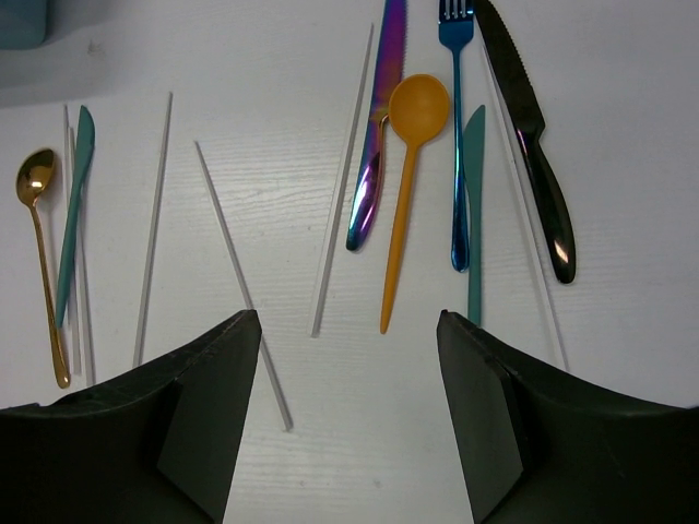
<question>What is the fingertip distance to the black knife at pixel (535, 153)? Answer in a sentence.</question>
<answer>Distance from the claw tips to the black knife at pixel (535, 153) is estimated at 19.9cm.</answer>
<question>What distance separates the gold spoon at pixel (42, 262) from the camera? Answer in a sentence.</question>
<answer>Along the camera's viewing axis, the gold spoon at pixel (42, 262) is 36.1cm out.</answer>
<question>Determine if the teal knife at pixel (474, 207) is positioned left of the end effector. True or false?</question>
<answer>False</answer>
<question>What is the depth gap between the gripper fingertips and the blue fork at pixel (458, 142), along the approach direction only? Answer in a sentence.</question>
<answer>The forward offset of the blue fork at pixel (458, 142) from the gripper's fingertips along the gripper's pointing direction is 16.9cm.</answer>
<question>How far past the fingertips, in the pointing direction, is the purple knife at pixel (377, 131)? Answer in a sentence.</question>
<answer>To be level with the purple knife at pixel (377, 131), the gripper must still advance 18.5cm.</answer>
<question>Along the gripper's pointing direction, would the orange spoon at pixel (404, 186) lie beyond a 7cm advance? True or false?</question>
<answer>True</answer>
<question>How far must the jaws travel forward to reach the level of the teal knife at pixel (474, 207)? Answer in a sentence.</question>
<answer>In the pointing direction, the distance still to close between the jaws and the teal knife at pixel (474, 207) is 13.2cm.</answer>
